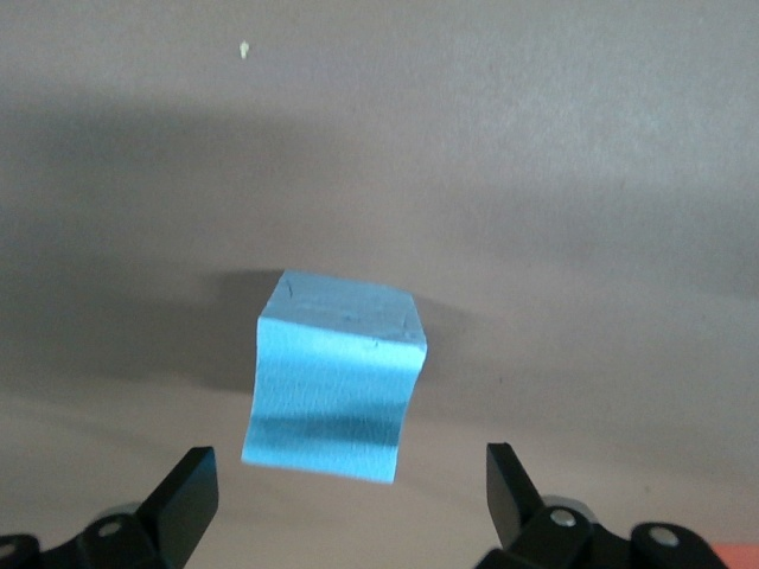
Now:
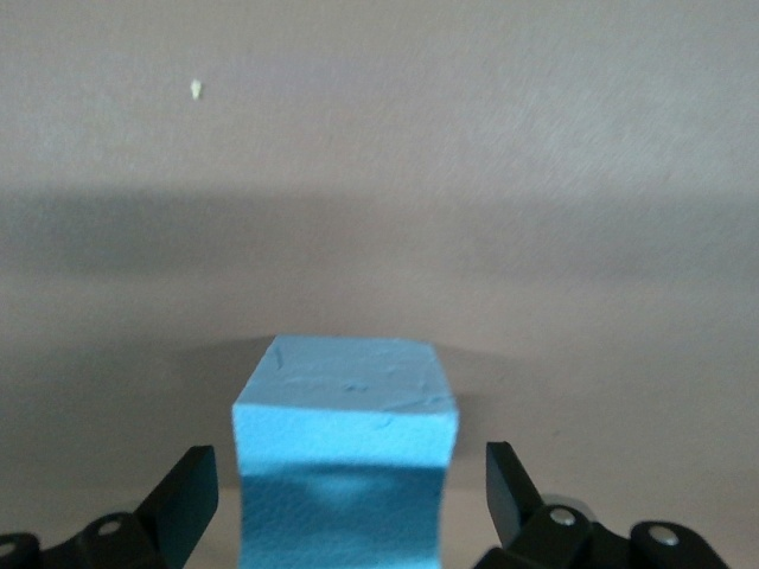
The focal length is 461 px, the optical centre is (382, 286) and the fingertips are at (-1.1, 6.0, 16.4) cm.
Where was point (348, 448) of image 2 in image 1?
[342, 361]
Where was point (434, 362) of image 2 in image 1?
[413, 307]
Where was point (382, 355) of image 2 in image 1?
[372, 296]
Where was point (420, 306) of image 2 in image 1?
[407, 262]
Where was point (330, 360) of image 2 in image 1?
[331, 296]
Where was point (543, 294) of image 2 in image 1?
[509, 266]
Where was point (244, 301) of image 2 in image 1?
[263, 238]
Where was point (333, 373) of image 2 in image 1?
[334, 305]
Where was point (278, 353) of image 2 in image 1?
[288, 285]
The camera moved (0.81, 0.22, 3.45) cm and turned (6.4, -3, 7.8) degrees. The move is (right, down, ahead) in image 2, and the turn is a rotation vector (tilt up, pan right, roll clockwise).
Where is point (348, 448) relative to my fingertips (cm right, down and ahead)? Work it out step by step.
Match in image 1: (342, 361)
Lens distortion: small
Without the rotation = (342, 361) rotated by (-6.4, 3, -7.8) degrees = (380, 418)
Parallax in x = 380 - 348 = 32 px
Pixels from centre = 380 - 382 = -2 px
Depth = (focal length * move right - pixels from centre * move ahead) / parallax = (461 * 0.81 - (-2) * 3.45) / 32 = (373.41 - (-6.9)) / 32 = 380.31 / 32 = 11.9 cm
Right of the camera = (x - centre x) * depth / focal length = (348 - 382) * 11.9 / 461 = -0.9 cm
Down from the camera = (y - centre y) * depth / focal length = (448 - 286) * 11.9 / 461 = 4.2 cm
From the fingertips = (right, down, depth) - fingertips = (-0.9, 4.2, 11.9) - (-1.1, 6.0, 16.4) = (0.2, -1.8, -4.5) cm
Would closing now pinch that exact spot? no
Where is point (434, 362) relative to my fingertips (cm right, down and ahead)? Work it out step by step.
Match in image 1: (413, 307)
Lens distortion: small
Without the rotation = (413, 307) rotated by (-6.4, 3, -7.8) degrees = (444, 353)
Parallax in x = 444 - 434 = 10 px
Pixels from centre = 444 - 382 = 62 px
Depth = (focal length * move right - pixels from centre * move ahead) / parallax = (461 * 0.81 - 62 * 3.45) / 10 = (373.41 - 213.9) / 10 = 159.51 / 10 = 16.0 cm
Right of the camera = (x - centre x) * depth / focal length = (434 - 382) * 16.0 / 461 = 1.8 cm
Down from the camera = (y - centre y) * depth / focal length = (362 - 286) * 16.0 / 461 = 2.6 cm
From the fingertips = (right, down, depth) - fingertips = (1.8, 2.6, 16.0) - (-1.1, 6.0, 16.4) = (2.9, -3.4, -0.4) cm
Would closing now pinch that exact spot? no
